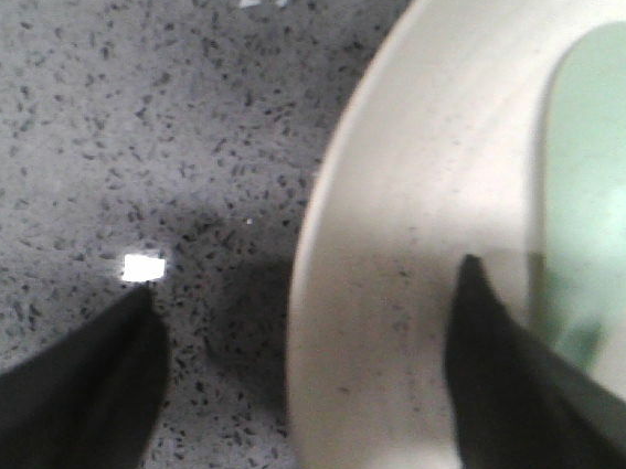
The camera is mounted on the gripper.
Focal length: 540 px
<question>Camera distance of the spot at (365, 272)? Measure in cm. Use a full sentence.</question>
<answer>Measured from the camera, the spot at (365, 272) is 13.2 centimetres away.</answer>
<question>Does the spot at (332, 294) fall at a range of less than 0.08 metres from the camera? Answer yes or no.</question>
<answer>no</answer>
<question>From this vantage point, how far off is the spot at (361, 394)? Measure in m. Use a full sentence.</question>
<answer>Seen from the camera, the spot at (361, 394) lies at a depth of 0.137 metres.</answer>
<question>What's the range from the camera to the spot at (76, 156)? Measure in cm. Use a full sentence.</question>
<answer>In camera coordinates, the spot at (76, 156) has a depth of 13.4 centimetres.</answer>
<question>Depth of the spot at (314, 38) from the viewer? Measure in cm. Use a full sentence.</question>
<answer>The distance between the lens and the spot at (314, 38) is 13.2 centimetres.</answer>
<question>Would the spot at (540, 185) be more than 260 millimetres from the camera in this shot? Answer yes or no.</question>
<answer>no</answer>
